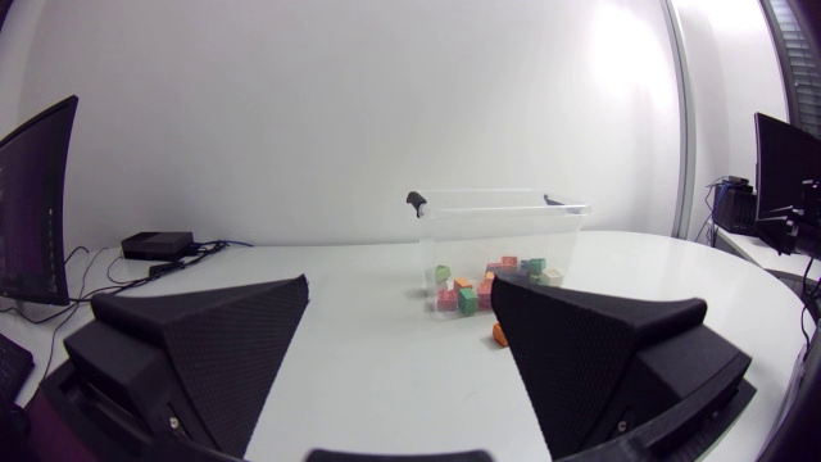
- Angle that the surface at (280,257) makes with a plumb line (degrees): 90
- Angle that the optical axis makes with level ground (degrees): 16
